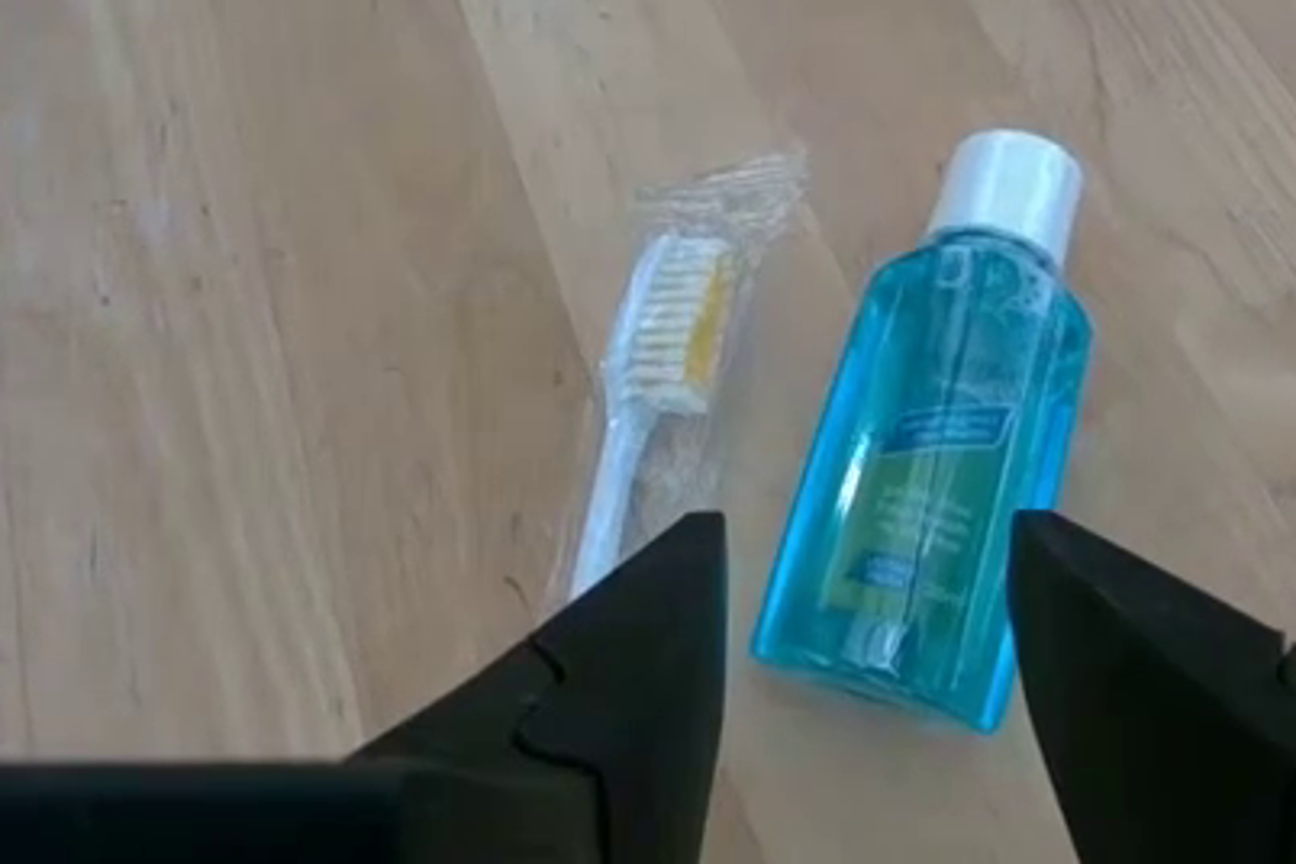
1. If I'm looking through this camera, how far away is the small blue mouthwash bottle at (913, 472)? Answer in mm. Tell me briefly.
The depth of the small blue mouthwash bottle at (913, 472) is 143 mm.
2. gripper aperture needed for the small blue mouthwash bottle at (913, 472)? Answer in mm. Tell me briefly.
In reality, the small blue mouthwash bottle at (913, 472) is 35 mm wide.
